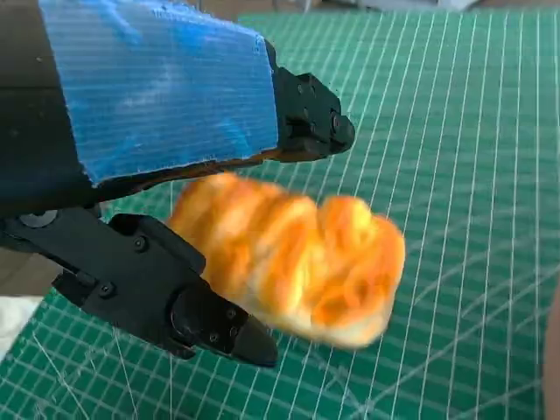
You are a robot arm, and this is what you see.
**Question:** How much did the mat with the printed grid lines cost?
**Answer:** Can't tell from the photo

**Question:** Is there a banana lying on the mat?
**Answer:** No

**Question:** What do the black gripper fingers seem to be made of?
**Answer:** Probably plastic or metal

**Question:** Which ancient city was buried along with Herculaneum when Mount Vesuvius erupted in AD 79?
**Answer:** Pompeii

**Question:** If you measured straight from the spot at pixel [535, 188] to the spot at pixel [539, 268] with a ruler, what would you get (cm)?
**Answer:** 4.4

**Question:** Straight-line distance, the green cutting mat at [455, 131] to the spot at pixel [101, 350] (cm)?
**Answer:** 22.6

